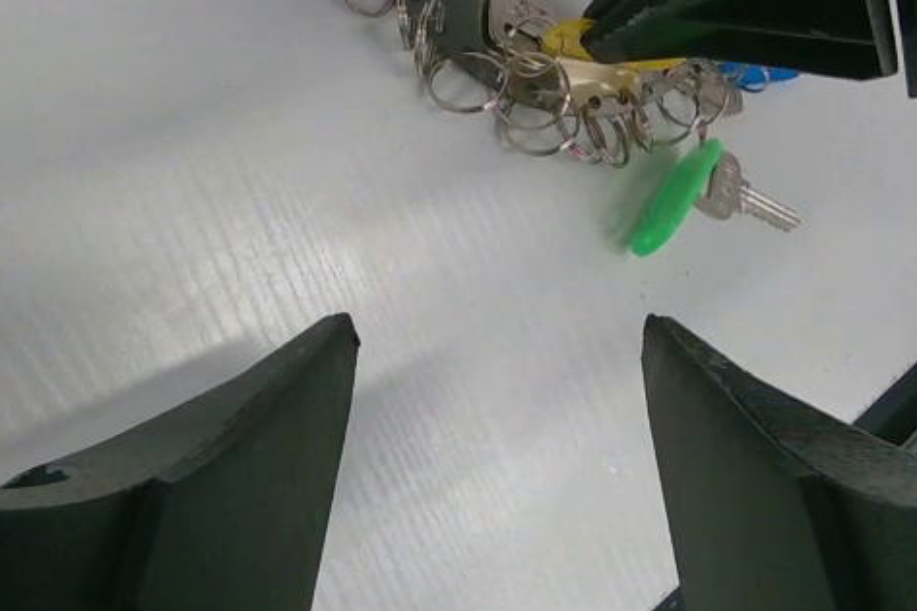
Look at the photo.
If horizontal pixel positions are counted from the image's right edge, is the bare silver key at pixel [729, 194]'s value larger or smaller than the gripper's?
smaller
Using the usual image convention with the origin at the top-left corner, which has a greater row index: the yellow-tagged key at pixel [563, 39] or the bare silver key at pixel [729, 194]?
the bare silver key
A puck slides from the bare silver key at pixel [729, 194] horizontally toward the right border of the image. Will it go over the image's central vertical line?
no
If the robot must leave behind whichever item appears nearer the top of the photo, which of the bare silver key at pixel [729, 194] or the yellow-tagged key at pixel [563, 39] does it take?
the bare silver key
